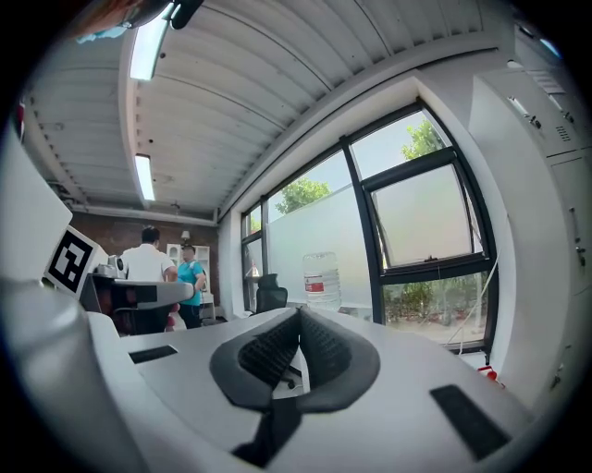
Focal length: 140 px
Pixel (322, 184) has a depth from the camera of 1.80 meters.
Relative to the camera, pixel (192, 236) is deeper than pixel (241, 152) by 1.43 meters.
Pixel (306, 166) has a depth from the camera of 1.98 meters.
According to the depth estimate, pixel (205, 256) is 3.55 meters from the camera.
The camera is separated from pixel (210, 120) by 1.30 meters.
